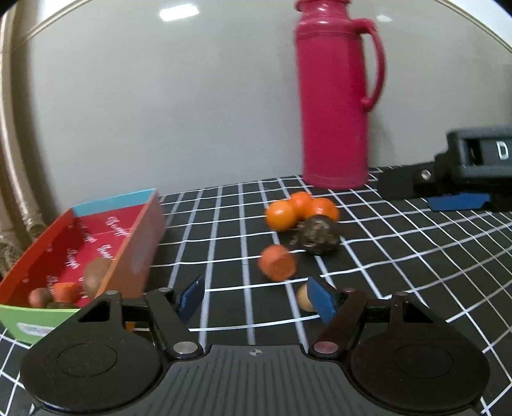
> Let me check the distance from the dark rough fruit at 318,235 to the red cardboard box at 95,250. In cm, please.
30.9
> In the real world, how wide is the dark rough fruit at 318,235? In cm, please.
5.1
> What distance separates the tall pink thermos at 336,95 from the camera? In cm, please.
33.3
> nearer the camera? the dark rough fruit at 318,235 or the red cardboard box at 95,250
dark rough fruit
